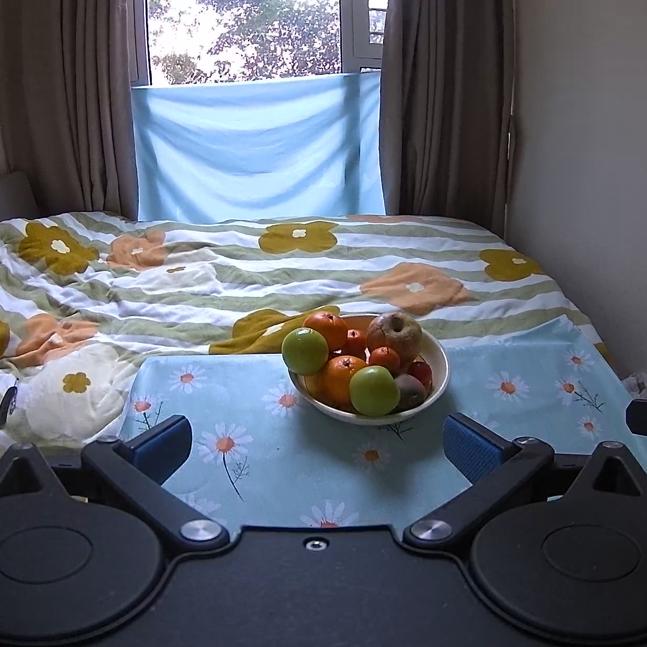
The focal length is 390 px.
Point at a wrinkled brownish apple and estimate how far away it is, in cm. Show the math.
Pixel: (394, 336)
Endpoints: (370, 323), (420, 347)
Size in pixels = √((420 − 370)² + (347 − 323)²) = 55 px
Actual size ≈ 6.9 cm
Depth = focal length × actual size / size in pixels = 390 × 6.9 / 55 = 48.9 cm
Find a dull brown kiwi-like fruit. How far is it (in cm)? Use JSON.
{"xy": [410, 391], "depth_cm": 41.1}
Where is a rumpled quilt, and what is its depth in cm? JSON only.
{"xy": [197, 276], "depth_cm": 111.3}
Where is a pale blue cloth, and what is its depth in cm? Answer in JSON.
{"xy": [239, 417], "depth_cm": 44.6}
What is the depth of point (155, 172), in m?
1.574
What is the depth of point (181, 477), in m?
0.375
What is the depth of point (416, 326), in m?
0.478
